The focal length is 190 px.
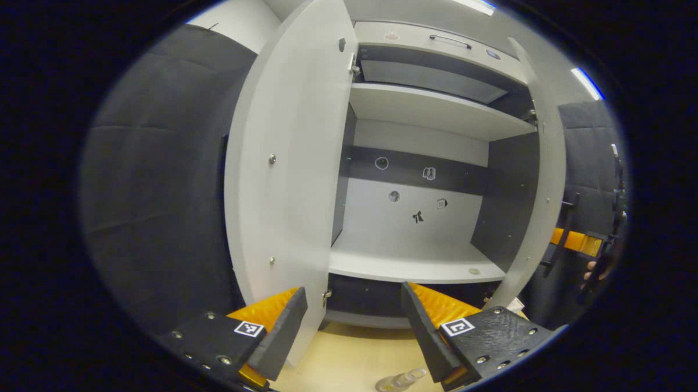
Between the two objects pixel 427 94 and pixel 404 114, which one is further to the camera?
pixel 404 114

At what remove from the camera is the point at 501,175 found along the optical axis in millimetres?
454

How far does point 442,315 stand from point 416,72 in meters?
0.66

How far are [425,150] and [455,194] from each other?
21.2 centimetres

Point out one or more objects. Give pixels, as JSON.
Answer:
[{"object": "bottle", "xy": [402, 381]}]

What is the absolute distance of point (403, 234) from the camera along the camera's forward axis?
0.65 meters

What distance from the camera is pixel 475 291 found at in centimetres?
41.4

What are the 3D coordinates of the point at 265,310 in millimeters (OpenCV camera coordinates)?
(-57, 88, 93)

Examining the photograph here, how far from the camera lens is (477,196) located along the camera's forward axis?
0.58m

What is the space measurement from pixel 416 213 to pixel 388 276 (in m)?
0.33

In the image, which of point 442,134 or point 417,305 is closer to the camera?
point 417,305

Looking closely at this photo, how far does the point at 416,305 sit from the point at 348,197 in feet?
1.88

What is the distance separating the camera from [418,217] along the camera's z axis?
2.074ft

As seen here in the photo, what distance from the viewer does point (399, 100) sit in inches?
15.30

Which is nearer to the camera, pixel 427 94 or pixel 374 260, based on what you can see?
pixel 427 94

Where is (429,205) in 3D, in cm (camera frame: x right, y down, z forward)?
(28.8, 4.0, 61.8)

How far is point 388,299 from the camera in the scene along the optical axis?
1.688ft

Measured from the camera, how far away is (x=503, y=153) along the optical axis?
0.44m
